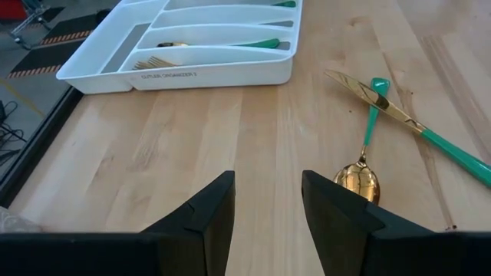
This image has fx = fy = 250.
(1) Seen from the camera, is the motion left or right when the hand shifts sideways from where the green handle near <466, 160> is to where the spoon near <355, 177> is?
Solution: Left
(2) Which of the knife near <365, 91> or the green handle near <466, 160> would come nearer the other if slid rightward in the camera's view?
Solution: The knife
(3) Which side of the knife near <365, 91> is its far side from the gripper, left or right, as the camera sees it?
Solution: Right
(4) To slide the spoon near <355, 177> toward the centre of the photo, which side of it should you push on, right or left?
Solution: Right
